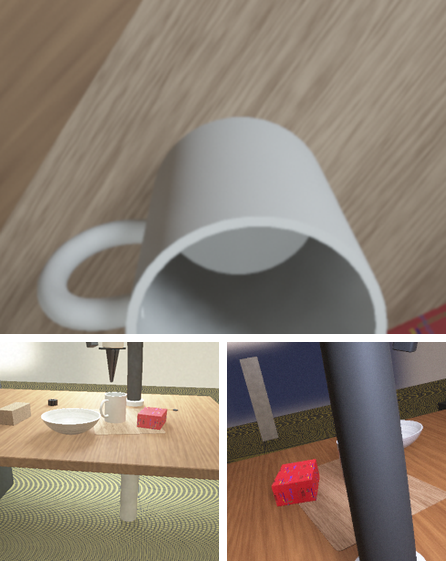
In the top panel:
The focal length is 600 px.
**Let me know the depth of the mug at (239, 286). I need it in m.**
0.266 m

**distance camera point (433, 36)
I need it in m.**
0.242 m

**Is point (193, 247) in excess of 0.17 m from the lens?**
yes

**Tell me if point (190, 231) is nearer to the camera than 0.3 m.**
yes

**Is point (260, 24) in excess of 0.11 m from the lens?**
yes

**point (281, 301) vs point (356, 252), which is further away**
point (281, 301)

